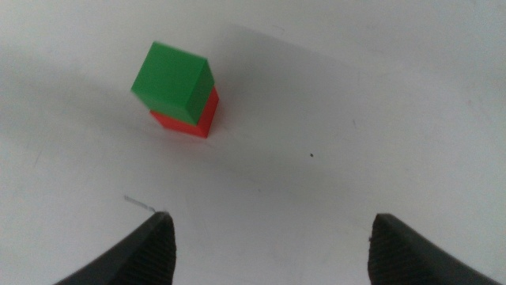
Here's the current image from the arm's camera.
**What planar nudge makes the fingers point straight at the green cube?**
Left 2.8 inches, then up 0.7 inches.

**Tell me how much farther the gripper must advance to line up with the green cube.**
Roughly 7.8 inches.

